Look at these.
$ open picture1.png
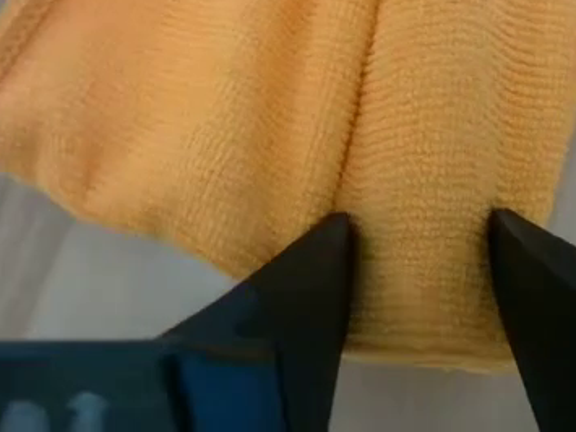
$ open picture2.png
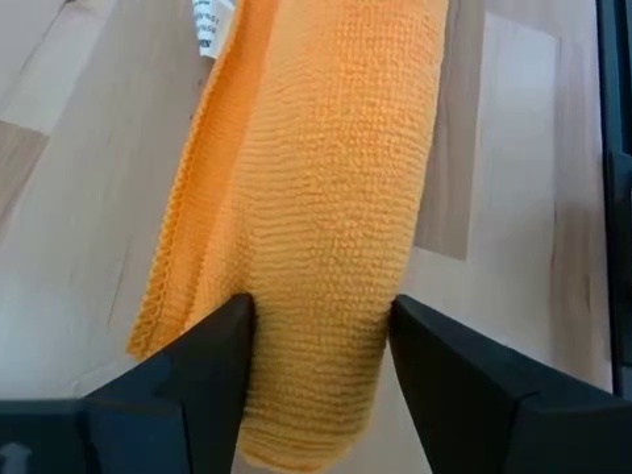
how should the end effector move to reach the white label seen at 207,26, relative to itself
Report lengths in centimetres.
3.0 left, then 7.1 up, then 3.6 forward

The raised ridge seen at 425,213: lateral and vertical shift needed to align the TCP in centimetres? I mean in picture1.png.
0.2 right, then 0.5 up

